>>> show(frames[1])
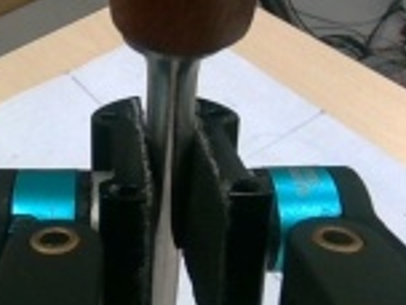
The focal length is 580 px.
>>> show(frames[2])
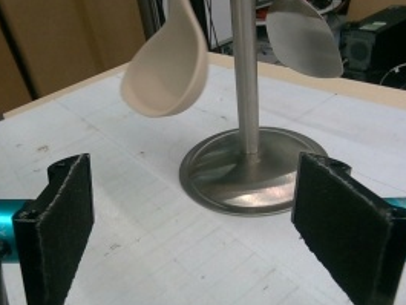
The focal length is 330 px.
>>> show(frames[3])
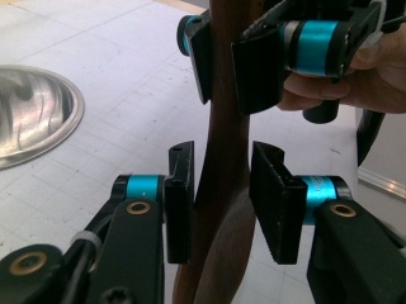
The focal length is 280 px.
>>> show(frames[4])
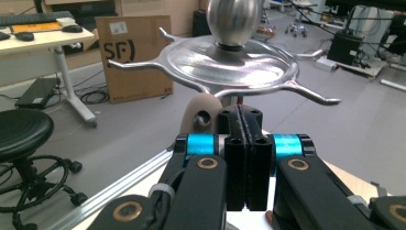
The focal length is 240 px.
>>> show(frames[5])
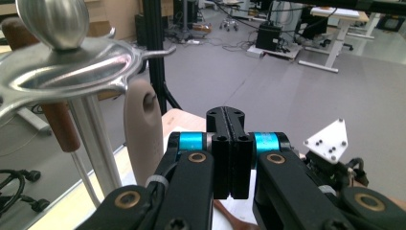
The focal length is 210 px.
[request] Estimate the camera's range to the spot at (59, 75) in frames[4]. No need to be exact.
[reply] Maybe 89 inches.
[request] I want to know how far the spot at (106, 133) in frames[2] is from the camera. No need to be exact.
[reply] Somewhere near 18 inches.
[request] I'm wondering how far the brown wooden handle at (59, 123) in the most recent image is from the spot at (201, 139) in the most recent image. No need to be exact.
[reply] Best guess: 6 inches.
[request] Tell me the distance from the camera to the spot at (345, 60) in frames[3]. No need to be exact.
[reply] Looks like 4 inches.
